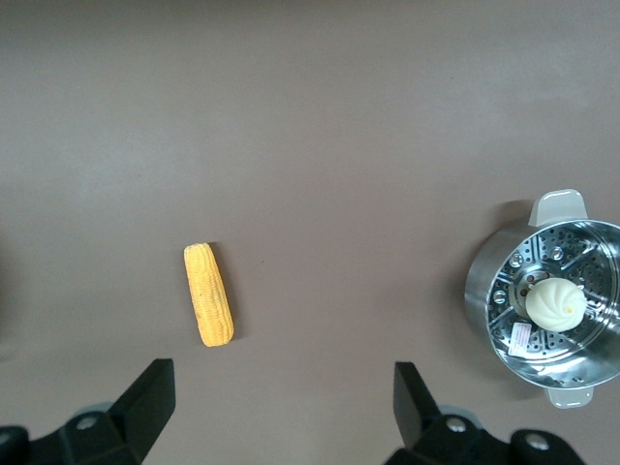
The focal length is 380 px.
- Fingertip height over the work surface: 41 centimeters
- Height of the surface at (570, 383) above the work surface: 5 centimeters
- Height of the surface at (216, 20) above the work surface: 0 centimeters
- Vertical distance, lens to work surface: 56 centimeters
